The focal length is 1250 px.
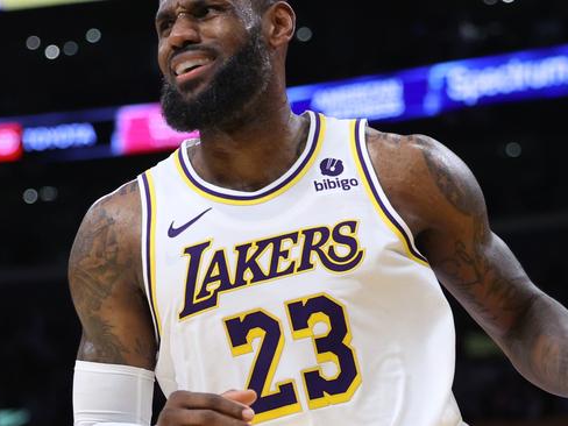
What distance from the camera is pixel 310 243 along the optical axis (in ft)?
9.31

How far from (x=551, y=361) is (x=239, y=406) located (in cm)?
87

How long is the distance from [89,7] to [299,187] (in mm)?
8986

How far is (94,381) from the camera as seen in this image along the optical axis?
2.89 meters

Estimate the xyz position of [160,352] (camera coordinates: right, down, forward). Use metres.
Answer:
(-0.29, 0.33, 2.92)

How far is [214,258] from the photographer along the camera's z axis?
2.85 metres

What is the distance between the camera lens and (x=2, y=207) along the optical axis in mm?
16668

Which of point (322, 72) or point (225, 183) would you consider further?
point (322, 72)

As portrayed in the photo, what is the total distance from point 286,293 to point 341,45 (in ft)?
37.1

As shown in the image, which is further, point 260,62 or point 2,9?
point 2,9

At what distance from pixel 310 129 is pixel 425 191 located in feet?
1.18

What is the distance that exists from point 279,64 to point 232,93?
9.6 inches

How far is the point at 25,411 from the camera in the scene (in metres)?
12.4

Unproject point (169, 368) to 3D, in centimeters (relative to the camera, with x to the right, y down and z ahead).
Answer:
(-27, 36, 292)

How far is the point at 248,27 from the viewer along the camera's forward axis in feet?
9.87

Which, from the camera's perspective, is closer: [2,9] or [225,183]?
[225,183]

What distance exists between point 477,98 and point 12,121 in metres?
4.75

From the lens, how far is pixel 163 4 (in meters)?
3.03

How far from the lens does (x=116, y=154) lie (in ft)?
40.7

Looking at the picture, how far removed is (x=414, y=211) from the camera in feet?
9.49

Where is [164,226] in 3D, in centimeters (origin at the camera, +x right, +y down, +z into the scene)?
(-28, 3, 294)
